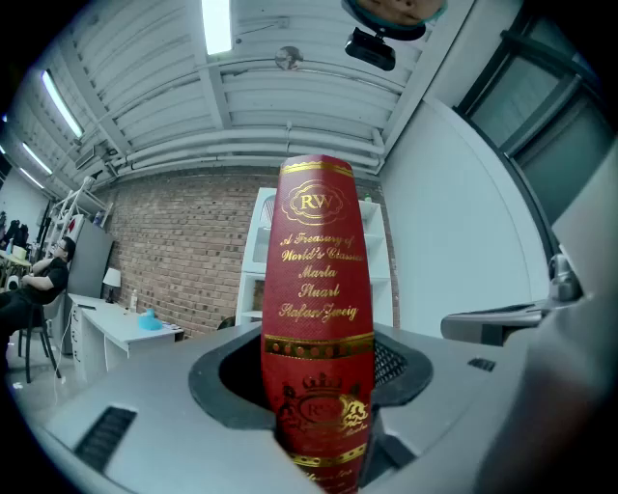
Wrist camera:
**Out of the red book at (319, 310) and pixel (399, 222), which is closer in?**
red book at (319, 310)

